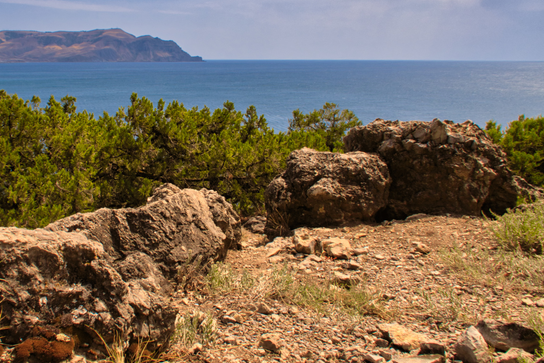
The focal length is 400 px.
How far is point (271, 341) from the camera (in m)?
3.451
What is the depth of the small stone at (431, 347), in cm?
317.2
